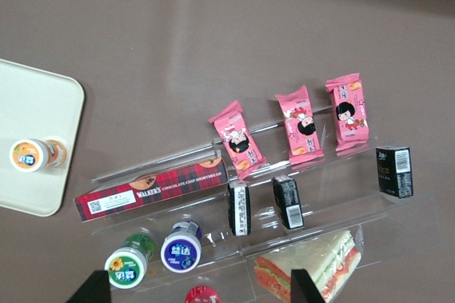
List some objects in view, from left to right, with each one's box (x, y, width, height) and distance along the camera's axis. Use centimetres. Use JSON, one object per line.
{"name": "red plaid cookie box", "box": [74, 157, 154, 64], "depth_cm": 47.2}
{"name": "pink snack packet", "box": [209, 101, 57, 79], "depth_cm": 51.7}
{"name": "small black box", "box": [227, 180, 24, 56], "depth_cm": 44.9}
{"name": "small black box", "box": [272, 175, 32, 54], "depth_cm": 44.5}
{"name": "pink snack packet", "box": [276, 86, 48, 79], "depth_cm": 51.2}
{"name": "pink snack packet", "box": [325, 74, 44, 78], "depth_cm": 50.8}
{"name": "small black box", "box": [376, 146, 37, 52], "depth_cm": 44.7}

